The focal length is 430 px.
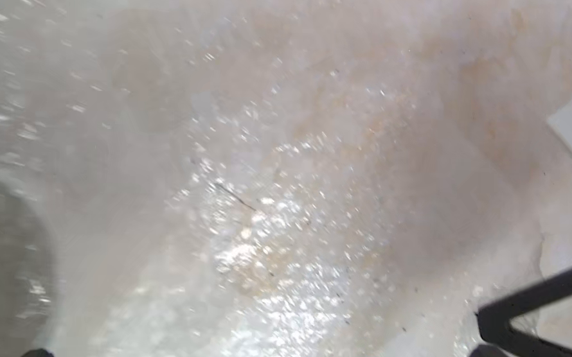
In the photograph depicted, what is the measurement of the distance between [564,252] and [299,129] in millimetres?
249

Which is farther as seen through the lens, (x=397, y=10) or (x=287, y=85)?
(x=397, y=10)

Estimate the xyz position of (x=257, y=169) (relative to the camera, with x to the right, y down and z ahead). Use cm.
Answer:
(-1.9, -0.6, 27.2)

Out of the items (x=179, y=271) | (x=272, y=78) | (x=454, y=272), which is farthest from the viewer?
(x=454, y=272)

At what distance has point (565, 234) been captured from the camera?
0.380 m

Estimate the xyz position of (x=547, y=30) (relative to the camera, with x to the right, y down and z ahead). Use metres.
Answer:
(0.245, -0.133, 0.417)

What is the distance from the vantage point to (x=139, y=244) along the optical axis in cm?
23.6

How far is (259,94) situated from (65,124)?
4.69 inches

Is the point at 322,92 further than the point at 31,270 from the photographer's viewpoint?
Yes

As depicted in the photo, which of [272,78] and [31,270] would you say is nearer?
[31,270]

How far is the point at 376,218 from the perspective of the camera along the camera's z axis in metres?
0.304

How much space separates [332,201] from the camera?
0.957 feet

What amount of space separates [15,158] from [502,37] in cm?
39.0

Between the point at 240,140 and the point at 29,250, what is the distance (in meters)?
0.130

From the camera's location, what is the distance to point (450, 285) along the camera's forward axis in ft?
1.057

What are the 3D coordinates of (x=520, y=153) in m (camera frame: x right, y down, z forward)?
(0.192, -0.022, 0.373)

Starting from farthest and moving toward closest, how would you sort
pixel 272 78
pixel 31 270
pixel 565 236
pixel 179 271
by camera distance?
pixel 565 236
pixel 272 78
pixel 179 271
pixel 31 270

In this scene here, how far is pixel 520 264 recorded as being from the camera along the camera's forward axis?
13.91 inches

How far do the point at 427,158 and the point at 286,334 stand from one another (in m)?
0.159

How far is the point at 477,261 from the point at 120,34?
29.0 cm

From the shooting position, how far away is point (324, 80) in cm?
30.3

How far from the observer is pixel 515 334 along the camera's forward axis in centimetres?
24.3

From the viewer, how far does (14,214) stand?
212mm
